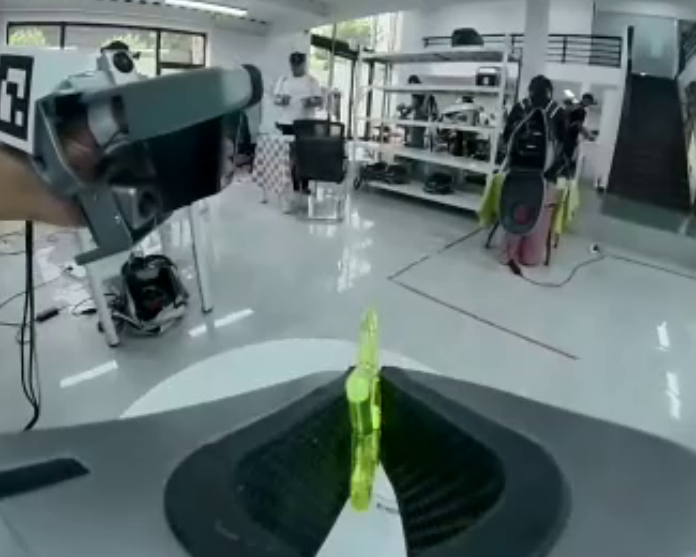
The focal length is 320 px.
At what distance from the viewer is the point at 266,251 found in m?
2.611

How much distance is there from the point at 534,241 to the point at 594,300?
664mm

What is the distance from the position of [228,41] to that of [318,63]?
2089 millimetres

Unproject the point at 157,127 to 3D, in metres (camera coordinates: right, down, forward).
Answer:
(-0.113, -0.083, 0.161)

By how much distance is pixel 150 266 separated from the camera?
1866 millimetres

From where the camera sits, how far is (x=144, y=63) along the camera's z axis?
4.567 metres

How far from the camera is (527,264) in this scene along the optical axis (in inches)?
98.48

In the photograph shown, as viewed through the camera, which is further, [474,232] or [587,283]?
[474,232]

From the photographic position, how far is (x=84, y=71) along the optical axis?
16.5cm

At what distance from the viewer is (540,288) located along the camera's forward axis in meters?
2.182

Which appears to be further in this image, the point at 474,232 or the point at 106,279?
the point at 474,232

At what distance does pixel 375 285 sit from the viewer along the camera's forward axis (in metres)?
2.206

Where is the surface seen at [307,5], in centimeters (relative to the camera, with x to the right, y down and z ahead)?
(-73.0, -421.1, 394.2)

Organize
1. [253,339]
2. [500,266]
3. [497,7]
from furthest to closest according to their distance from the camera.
[497,7]
[500,266]
[253,339]

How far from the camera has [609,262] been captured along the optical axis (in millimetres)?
2527

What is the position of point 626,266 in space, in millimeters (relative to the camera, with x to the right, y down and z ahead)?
(2573, 2, 2430)

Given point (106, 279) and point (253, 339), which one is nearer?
point (253, 339)

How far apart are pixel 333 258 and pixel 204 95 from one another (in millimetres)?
2409

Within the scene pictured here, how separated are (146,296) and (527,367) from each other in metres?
2.054

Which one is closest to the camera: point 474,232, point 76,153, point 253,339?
point 76,153

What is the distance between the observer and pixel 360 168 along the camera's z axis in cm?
449.9

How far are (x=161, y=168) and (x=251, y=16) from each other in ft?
21.664

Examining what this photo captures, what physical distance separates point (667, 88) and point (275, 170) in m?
8.050
